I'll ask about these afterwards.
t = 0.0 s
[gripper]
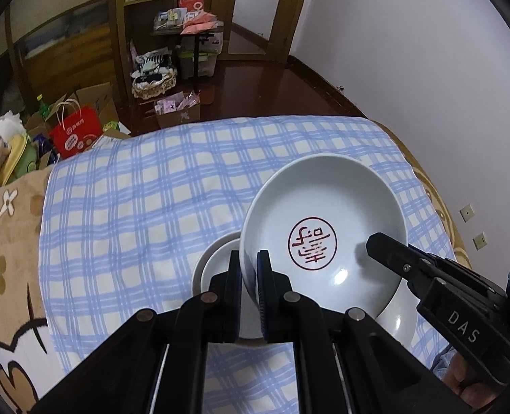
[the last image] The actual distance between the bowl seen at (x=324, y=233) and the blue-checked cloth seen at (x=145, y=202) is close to 0.27 metres.
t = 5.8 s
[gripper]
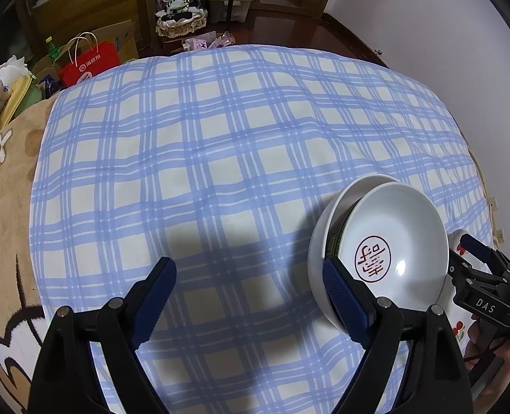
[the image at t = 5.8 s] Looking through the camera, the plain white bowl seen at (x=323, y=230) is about 0.13 metres away.
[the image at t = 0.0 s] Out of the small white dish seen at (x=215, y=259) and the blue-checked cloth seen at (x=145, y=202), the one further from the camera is the blue-checked cloth.
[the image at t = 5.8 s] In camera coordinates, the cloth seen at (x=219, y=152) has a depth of 0.20 metres.
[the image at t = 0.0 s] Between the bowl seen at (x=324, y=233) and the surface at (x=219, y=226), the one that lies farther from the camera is the surface at (x=219, y=226).
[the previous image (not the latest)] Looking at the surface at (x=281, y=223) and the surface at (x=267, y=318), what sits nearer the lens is the surface at (x=267, y=318).
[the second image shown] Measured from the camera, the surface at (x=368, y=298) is 0.07 metres away.
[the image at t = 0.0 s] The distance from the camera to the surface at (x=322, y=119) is 0.47 metres.
